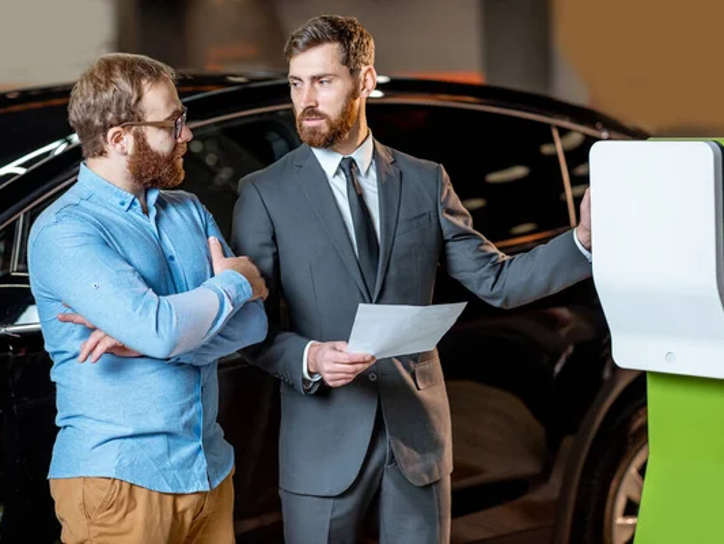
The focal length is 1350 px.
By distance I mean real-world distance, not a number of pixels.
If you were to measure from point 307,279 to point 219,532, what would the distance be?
0.56 meters

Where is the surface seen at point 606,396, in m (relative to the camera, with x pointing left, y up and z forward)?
(-0.67, -0.34, 3.69)

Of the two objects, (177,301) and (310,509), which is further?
(310,509)

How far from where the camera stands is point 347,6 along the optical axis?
771 centimetres

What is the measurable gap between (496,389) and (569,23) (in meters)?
4.53

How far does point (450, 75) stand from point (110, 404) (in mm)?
5523

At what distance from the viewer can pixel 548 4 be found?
7.58 m

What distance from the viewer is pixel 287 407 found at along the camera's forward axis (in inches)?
112

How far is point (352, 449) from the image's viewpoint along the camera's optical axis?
278 centimetres

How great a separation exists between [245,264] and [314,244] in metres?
0.31

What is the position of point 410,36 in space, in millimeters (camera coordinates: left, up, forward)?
(-279, 1346, 7739)

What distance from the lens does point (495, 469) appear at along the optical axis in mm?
3551

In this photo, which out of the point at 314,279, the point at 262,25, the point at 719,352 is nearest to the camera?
the point at 719,352

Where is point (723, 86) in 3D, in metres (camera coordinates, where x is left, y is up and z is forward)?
(-2.03, 1.04, 7.60)

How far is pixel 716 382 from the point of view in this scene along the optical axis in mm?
2442

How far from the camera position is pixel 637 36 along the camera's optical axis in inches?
303

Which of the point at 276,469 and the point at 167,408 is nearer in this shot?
the point at 167,408

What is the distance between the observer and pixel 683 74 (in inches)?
302

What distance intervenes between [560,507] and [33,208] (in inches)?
64.2

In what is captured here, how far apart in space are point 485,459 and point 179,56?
14.4 ft

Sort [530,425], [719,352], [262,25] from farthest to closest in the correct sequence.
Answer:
1. [262,25]
2. [530,425]
3. [719,352]

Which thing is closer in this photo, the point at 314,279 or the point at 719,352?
the point at 719,352

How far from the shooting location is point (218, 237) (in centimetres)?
260
